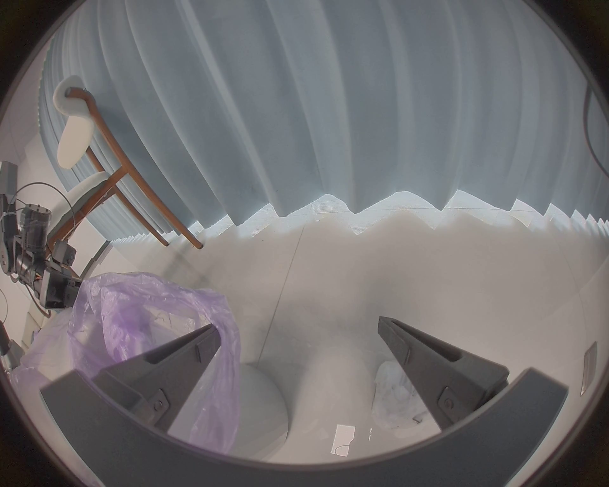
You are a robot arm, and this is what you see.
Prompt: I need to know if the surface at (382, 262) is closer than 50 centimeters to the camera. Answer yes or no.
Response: yes

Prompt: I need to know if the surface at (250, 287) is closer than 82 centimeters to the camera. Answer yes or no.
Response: yes

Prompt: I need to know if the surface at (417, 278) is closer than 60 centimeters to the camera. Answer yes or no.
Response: yes

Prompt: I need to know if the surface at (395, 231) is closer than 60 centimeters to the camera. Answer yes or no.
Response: yes

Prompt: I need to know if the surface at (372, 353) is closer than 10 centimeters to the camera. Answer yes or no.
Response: no

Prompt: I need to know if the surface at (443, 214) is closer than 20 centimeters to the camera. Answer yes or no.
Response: no

